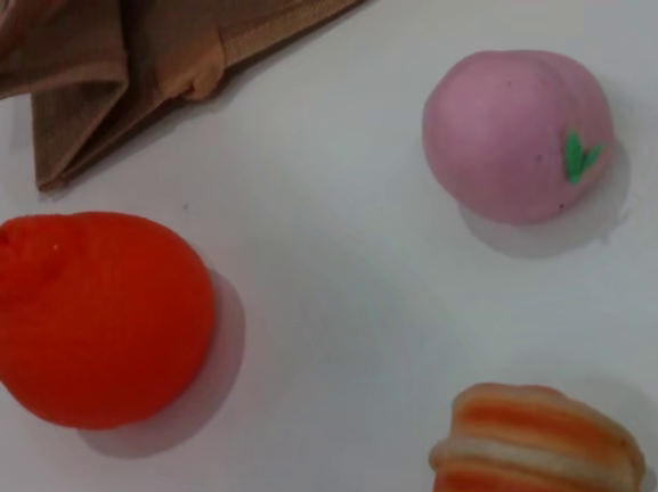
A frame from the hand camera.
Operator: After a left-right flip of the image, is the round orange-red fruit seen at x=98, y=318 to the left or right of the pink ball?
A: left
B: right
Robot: B
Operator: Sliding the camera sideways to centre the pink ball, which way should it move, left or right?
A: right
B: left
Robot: A
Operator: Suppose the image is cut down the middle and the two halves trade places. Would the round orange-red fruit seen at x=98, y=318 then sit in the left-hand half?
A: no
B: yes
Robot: A
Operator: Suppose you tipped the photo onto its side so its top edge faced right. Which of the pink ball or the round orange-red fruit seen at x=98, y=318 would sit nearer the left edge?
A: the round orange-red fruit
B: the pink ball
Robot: A
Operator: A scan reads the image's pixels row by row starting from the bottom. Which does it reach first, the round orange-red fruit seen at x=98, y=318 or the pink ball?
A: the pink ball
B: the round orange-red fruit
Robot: B
